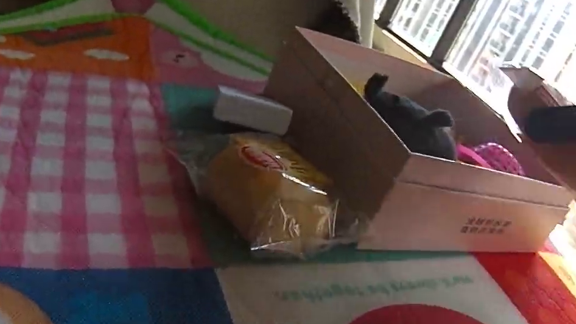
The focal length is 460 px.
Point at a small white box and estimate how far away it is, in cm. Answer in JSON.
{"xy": [253, 109], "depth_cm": 27.4}
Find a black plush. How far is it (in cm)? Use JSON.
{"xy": [408, 123], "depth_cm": 28.6}
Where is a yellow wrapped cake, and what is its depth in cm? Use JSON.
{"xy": [274, 196], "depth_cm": 21.7}
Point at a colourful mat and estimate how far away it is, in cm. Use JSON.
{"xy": [18, 141], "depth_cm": 21.4}
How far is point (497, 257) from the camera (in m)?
0.334
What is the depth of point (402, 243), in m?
0.281
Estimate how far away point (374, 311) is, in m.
0.233
